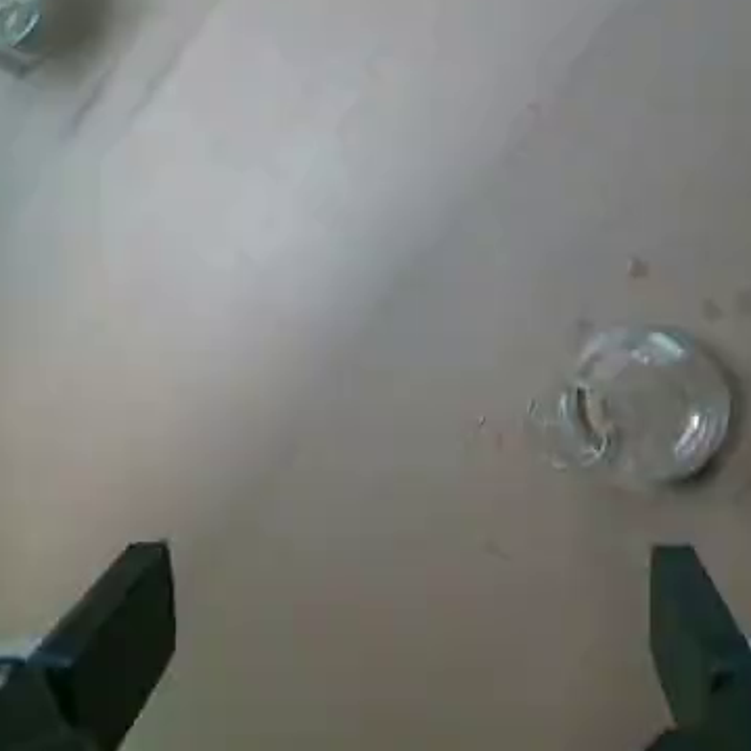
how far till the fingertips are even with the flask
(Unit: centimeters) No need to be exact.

The remaining forward travel before the fingers are even with the flask is 29cm.

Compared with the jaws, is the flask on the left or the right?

Relative to the gripper, the flask is on the right.

